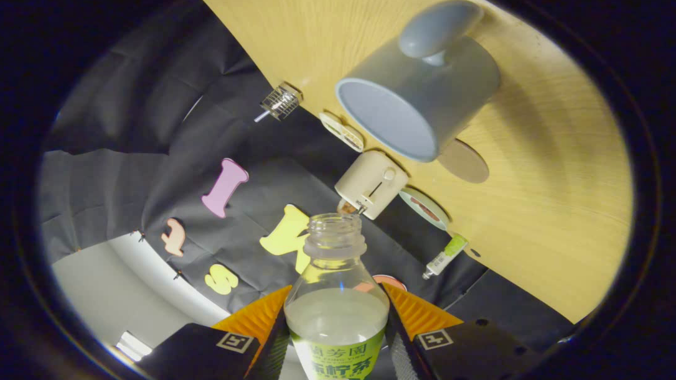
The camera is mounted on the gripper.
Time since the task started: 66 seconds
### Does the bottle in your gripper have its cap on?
No, the bottle is open with no cap on.

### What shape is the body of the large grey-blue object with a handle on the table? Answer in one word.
Cylindrical

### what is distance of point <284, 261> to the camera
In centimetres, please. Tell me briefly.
Point <284, 261> appears at a camera distance of 83.4 cm.

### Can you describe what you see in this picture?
My gripper is holding a clear plastic bottle with a green label, near a light wooden surface with a grey-blue mug and a beige toaster-like item, with colourful letter shapes on dark fabric.

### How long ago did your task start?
66 seconds ago

